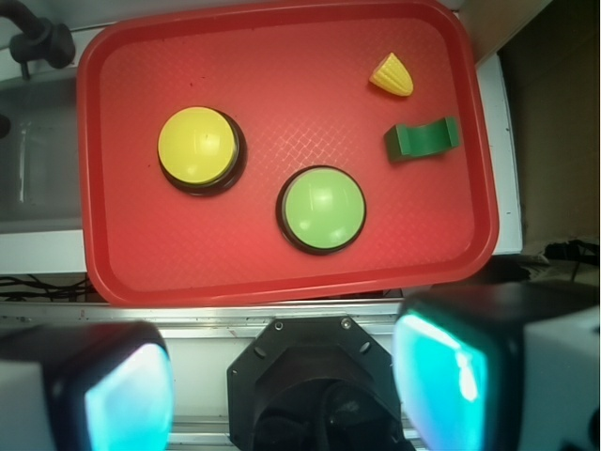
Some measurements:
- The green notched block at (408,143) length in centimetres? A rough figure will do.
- The length of the green notched block at (408,143) is about 7 cm.
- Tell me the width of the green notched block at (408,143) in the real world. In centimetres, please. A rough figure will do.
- In reality, the green notched block at (408,143) is 3 cm wide.
